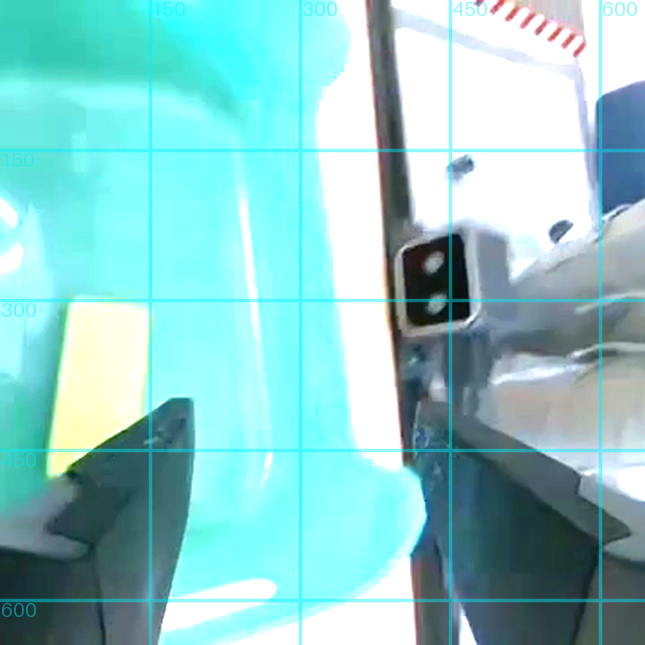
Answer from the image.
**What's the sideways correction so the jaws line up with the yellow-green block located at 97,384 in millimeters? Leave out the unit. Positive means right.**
-68

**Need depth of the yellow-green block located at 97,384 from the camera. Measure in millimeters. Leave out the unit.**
203

